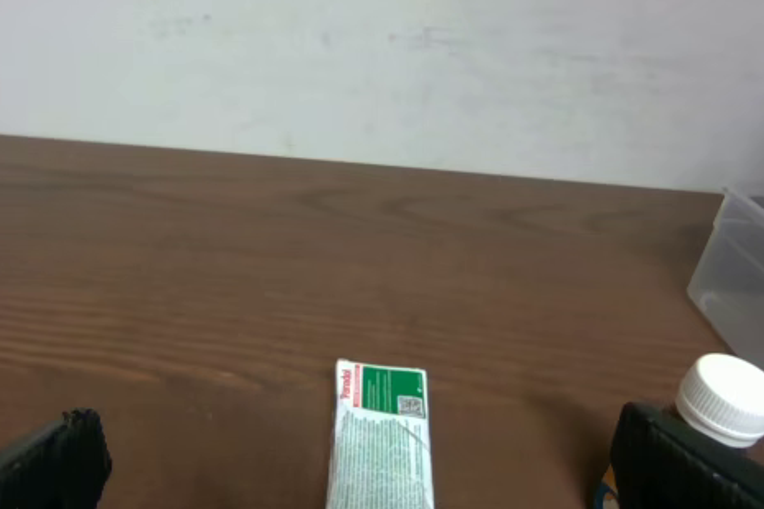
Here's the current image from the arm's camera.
So is the bottle located at (728, 404) left of the fingers, or right of them? Answer in a sentence.

That's right.

In the approach direction, what's the distance between the fingertips and the bottle located at (728, 404) (cm)? Round it. Tell me briefly.

Around 8 cm to go.

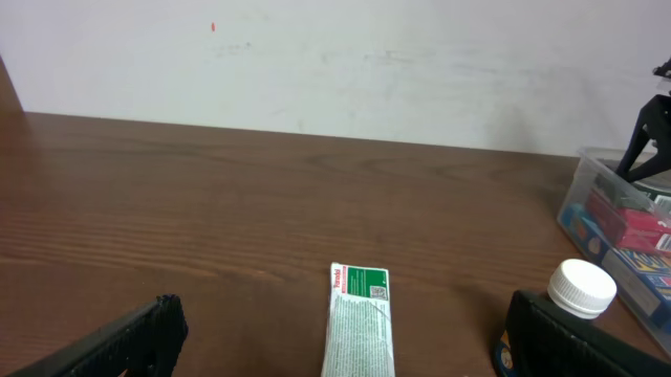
So is the container located at (613, 219) left of the fingers, or right of them? Answer in a sentence.

That's right.

In the approach direction, what's the distance between the fingertips and the container located at (613, 219) (cm)? Round it. Tell me briefly.

Around 23 cm to go.

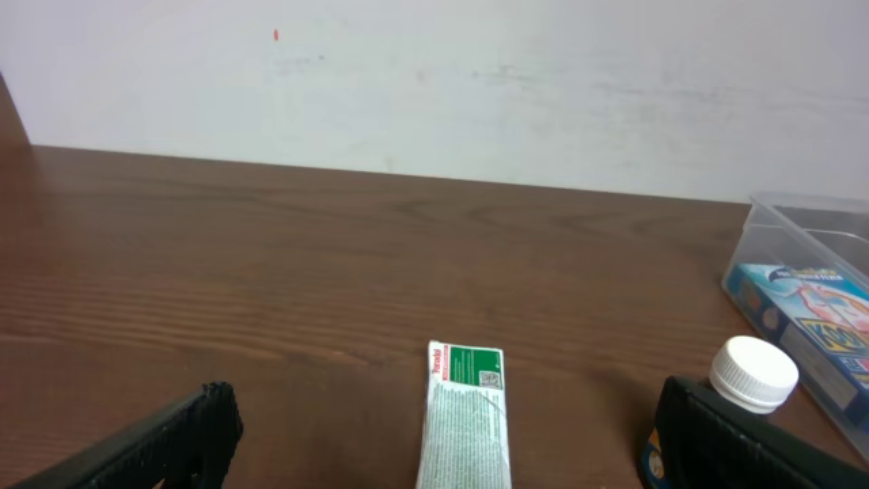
So is the container located at (794, 284) left of the fingers, or right of them? Answer in a sentence.

That's right.

In the approach direction, what's the distance between the fingertips and the container located at (794, 284) (cm)? Round it. Tell me briefly.

Around 24 cm to go.

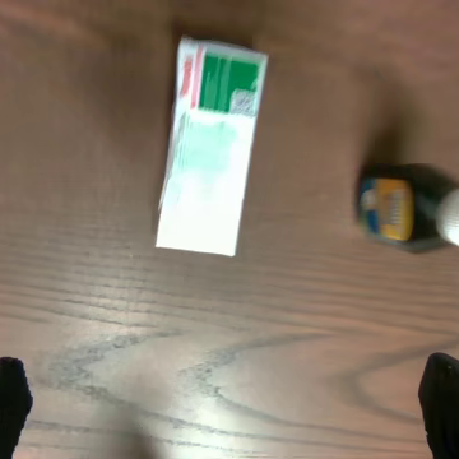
So is the bottle located at (420, 212) left of the fingers, or right of them? Answer in a sentence.

That's right.

In the approach direction, what's the distance between the fingertips and the bottle located at (420, 212) (cm)? Round it. Tell me briefly.

Around 14 cm to go.

